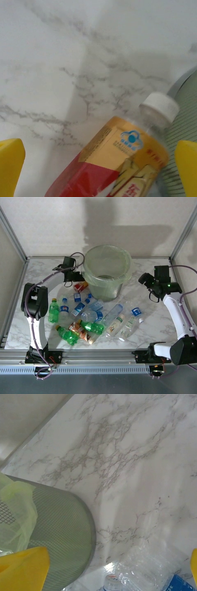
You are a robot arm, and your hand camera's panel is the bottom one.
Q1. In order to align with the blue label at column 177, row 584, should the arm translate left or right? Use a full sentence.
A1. To grasp the blue label at column 177, row 584, the jaws have to slide right.

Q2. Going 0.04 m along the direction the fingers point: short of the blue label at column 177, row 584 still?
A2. yep

